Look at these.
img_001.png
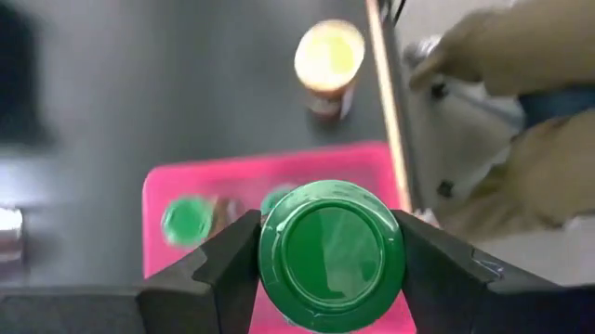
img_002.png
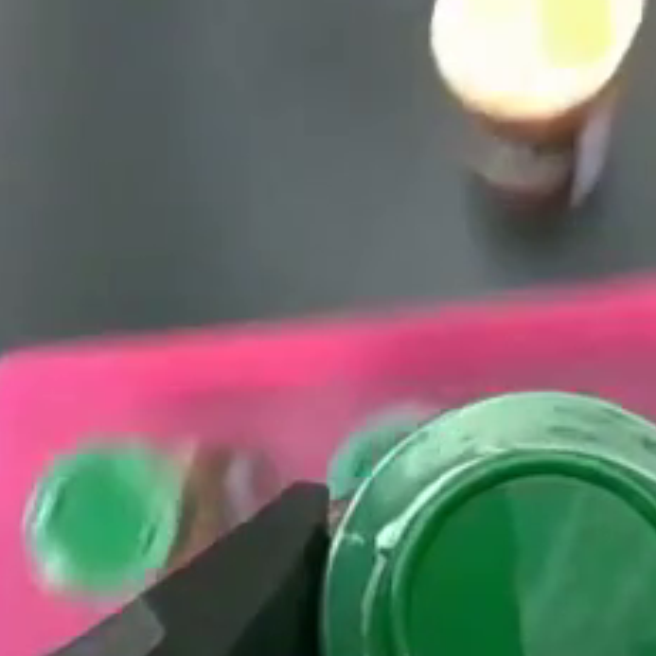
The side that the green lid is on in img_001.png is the left.
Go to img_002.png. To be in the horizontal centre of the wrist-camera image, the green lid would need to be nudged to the right.
